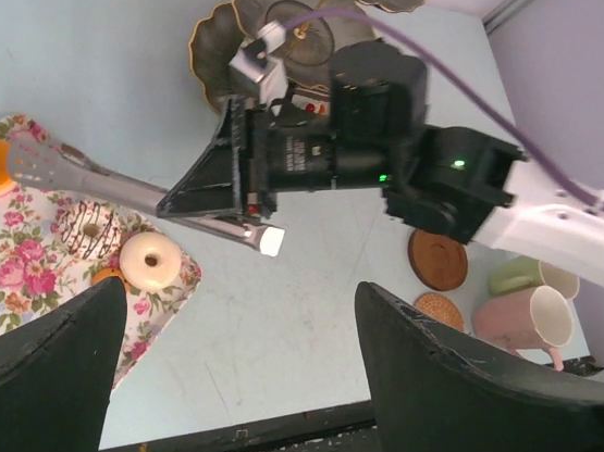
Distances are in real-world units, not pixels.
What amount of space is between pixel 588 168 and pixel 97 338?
3.270 feet

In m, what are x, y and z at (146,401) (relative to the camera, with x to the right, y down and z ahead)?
(-0.171, 0.193, 0.491)

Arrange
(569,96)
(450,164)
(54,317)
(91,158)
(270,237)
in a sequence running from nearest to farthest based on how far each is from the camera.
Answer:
(54,317)
(450,164)
(270,237)
(91,158)
(569,96)

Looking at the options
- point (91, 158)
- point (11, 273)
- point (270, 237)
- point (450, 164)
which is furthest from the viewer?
point (91, 158)

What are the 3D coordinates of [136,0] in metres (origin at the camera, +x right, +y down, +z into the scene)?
(-0.237, -0.323, 0.646)

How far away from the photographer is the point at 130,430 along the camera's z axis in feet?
1.554

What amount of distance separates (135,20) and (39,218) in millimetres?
322

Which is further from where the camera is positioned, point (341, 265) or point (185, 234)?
point (341, 265)

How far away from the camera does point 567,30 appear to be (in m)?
0.947

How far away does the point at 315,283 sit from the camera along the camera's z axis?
0.643 m

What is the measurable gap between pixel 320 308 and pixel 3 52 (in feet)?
1.691

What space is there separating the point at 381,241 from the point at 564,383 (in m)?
0.654

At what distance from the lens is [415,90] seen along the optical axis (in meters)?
0.335

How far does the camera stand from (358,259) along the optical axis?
69.1cm

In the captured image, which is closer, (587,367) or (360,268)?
(360,268)

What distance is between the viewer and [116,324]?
0.132 metres

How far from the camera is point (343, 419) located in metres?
0.601

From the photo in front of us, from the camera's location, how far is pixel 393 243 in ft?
2.400

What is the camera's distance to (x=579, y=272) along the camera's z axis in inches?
14.45

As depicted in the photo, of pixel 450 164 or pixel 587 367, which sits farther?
pixel 587 367

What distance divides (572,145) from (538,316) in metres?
0.416

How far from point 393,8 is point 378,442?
0.514m

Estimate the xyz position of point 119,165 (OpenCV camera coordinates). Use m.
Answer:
(-0.228, -0.075, 0.559)
